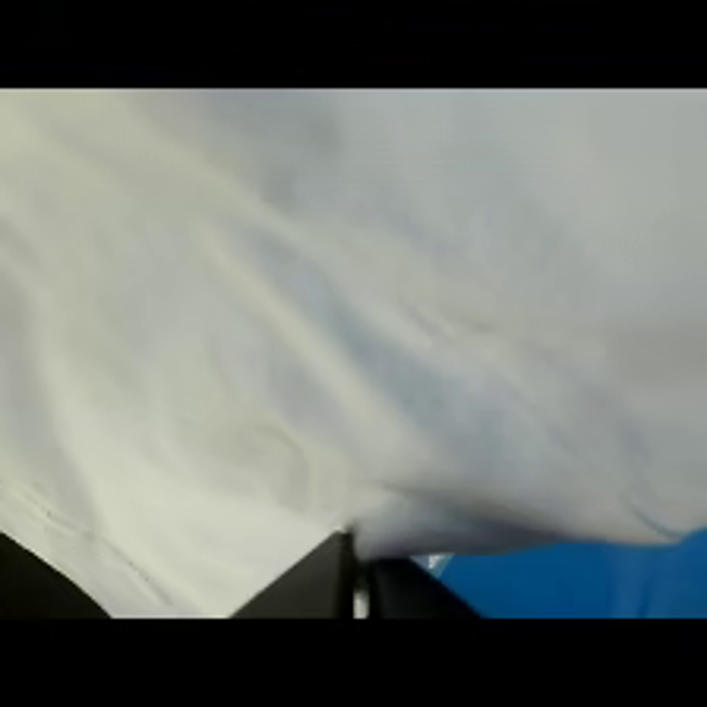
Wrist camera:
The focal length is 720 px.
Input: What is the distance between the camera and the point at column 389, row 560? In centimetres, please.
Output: 14.4 centimetres, roughly.
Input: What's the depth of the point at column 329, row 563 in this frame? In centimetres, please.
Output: It's roughly 14.1 centimetres from the lens.
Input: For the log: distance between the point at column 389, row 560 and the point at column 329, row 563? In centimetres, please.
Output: Around 1.3 centimetres.
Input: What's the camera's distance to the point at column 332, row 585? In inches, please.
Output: Depth: 5.2 inches.
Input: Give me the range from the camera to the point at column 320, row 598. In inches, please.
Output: That's 4.9 inches.
